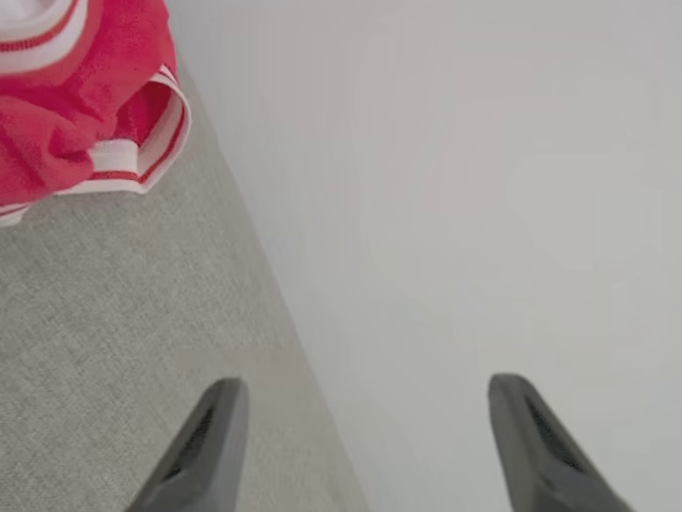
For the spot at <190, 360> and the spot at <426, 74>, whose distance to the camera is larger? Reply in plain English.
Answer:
The spot at <426, 74>, it's more distant.
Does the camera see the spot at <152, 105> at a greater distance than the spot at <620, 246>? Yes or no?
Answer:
no
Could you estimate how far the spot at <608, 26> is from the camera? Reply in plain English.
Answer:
48.9 centimetres from the camera.
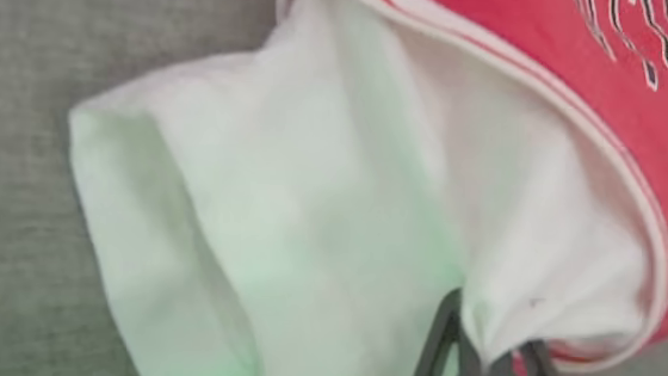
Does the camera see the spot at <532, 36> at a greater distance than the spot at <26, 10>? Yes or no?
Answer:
yes
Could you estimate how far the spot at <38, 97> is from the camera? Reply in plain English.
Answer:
11.7 centimetres from the camera.
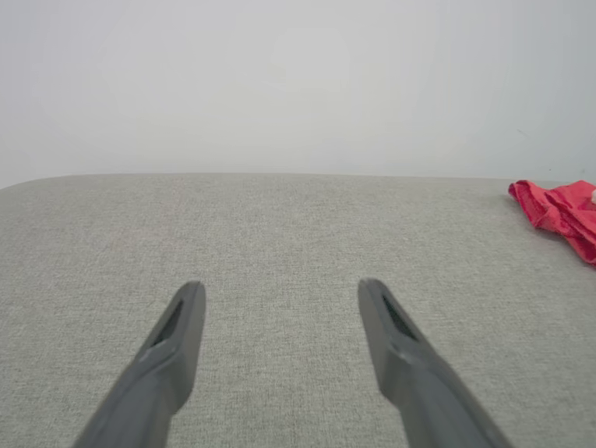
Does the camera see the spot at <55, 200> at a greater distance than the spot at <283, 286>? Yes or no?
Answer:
yes
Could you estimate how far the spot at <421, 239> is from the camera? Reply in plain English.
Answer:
34.7 centimetres from the camera.
